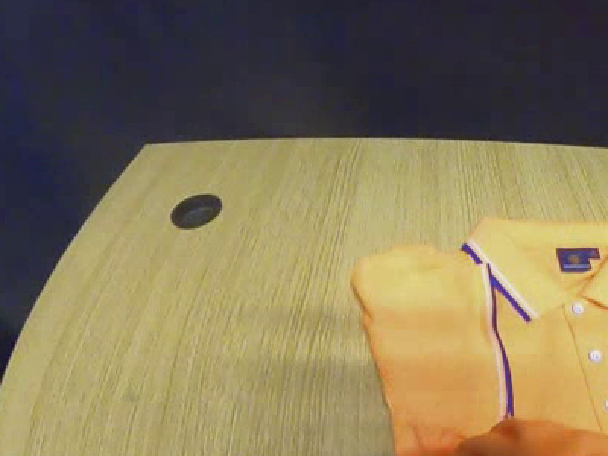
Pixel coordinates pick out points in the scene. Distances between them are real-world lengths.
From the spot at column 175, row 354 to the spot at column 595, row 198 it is 0.435 metres.
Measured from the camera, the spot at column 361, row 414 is 0.294 metres away.
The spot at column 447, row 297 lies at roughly 0.353 metres from the camera.
